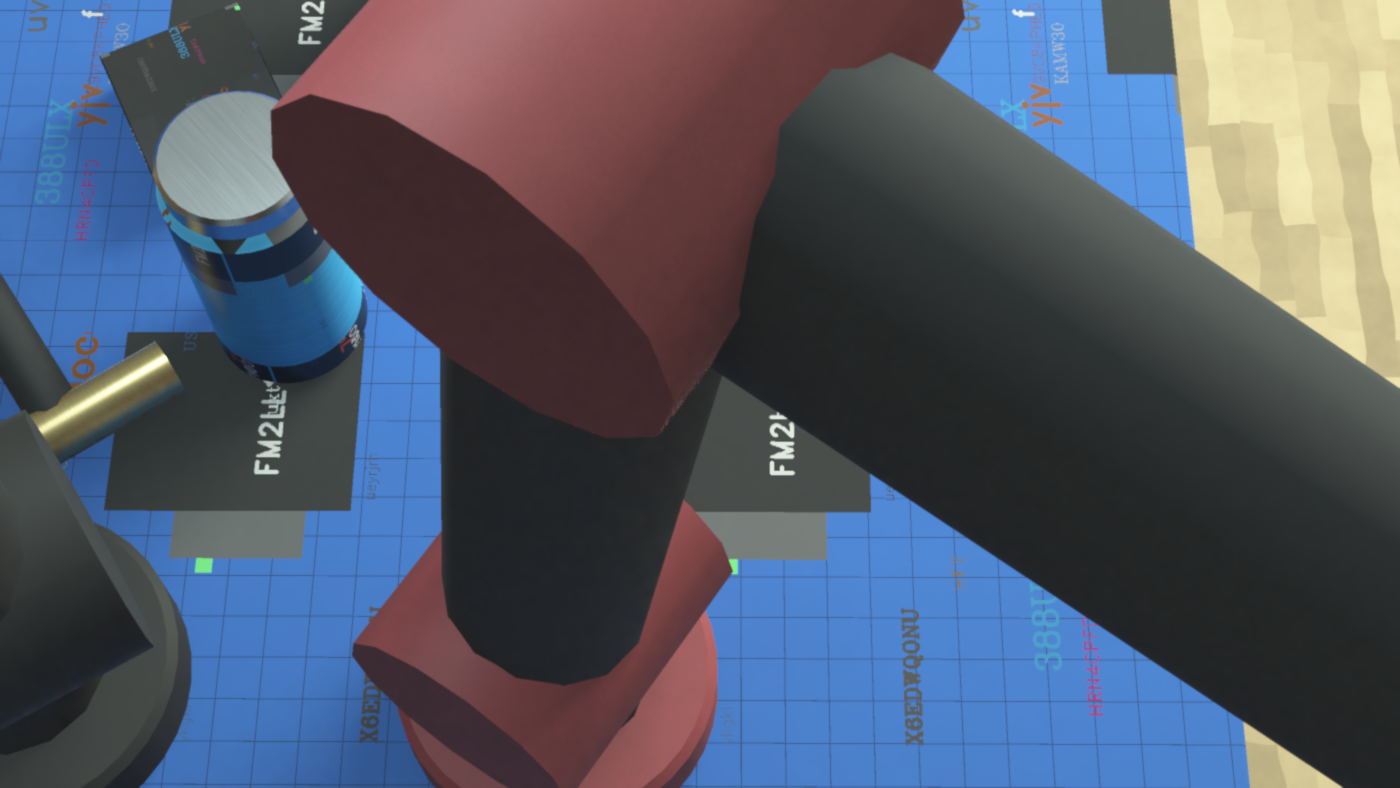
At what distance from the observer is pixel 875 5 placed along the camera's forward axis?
461 mm

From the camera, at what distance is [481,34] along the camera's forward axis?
430mm

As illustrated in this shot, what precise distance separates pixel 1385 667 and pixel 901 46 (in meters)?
0.164

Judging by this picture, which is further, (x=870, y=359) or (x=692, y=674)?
(x=692, y=674)

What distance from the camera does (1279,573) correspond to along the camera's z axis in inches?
17.99

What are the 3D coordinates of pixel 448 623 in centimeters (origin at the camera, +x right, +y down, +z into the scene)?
(-9.4, 8.6, 83.0)

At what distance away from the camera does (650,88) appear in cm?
43.1

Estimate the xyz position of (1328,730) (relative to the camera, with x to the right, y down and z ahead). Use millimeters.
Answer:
(134, 72, 475)

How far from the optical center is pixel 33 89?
111.4cm

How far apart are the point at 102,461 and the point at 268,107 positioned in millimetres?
201

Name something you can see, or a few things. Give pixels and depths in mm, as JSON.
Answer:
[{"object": "jar", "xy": [254, 244], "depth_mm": 923}]

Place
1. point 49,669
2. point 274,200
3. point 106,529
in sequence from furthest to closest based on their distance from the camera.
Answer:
point 106,529 → point 274,200 → point 49,669

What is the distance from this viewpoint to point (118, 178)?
1091 mm

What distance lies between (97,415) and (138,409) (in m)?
0.019

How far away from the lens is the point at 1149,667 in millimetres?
976

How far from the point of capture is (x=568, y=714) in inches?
32.81

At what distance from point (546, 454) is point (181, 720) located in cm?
43.4

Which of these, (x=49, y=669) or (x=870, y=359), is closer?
(x=870, y=359)
